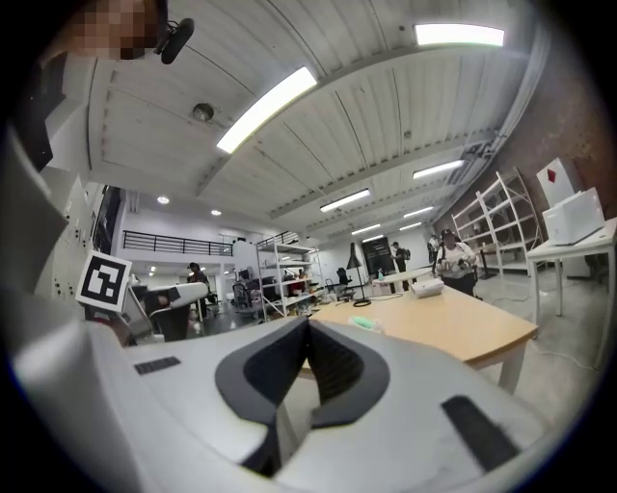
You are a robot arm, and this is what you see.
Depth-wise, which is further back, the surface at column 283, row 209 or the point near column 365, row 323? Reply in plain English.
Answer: The farther one is the surface at column 283, row 209.
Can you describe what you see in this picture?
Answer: A gripper with dark fingers points towards a light wooden table in a large workshop-like room with shelving, a white side table and several people in the background.
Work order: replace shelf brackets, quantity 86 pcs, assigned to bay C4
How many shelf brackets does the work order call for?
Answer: 86 pcs
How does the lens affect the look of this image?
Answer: It is a very wide fisheye view, with curved lines and dark corners around the edge.
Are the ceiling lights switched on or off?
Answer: The ceiling lights are switched on.
